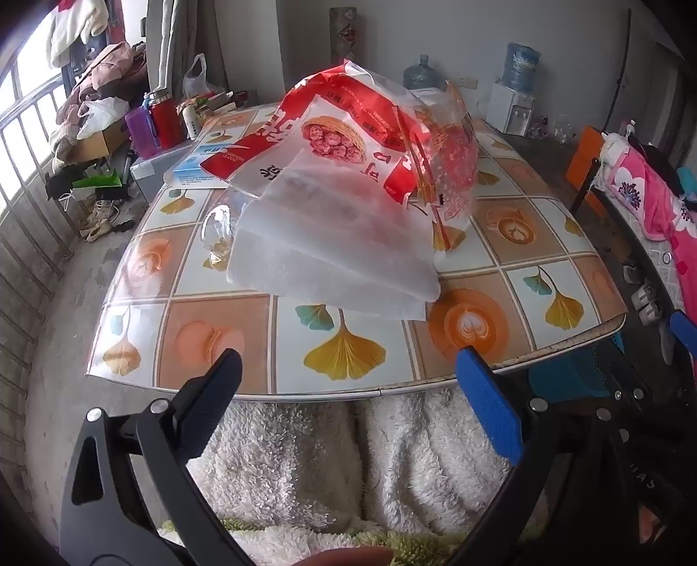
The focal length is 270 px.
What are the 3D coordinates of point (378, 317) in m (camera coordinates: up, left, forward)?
(-0.030, -0.021, 0.195)

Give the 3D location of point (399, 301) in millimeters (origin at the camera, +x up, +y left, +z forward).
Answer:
(-18, -36, 194)

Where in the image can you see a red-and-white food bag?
[331,131]

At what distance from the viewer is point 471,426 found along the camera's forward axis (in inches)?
6.91

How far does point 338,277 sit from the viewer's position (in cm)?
17.6

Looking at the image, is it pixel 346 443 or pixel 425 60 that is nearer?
pixel 346 443

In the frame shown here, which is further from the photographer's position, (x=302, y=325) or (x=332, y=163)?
(x=332, y=163)

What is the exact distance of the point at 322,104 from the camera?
0.753ft

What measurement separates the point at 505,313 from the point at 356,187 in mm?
168

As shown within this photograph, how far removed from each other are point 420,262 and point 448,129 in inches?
4.73

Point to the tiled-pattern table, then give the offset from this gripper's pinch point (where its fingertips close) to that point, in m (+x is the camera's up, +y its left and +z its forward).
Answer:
(348, 344), offset (-0.013, 0.001, 0.053)

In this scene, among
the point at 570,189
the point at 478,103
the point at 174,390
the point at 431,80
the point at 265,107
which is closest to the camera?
the point at 174,390

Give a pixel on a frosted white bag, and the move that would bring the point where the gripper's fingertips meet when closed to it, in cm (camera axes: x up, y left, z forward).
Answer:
(331,244), offset (5.6, 1.2, 4.3)

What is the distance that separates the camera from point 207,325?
0.189 m

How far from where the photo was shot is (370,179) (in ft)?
0.811

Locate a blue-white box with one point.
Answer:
(196, 168)

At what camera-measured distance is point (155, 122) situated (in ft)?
1.750

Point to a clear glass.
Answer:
[215,235]

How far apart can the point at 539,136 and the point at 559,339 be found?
2410 millimetres

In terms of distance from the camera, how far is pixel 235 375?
0.098 m

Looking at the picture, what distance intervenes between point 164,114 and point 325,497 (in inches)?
35.95

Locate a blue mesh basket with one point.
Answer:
(566, 379)

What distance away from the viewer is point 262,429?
17.3cm
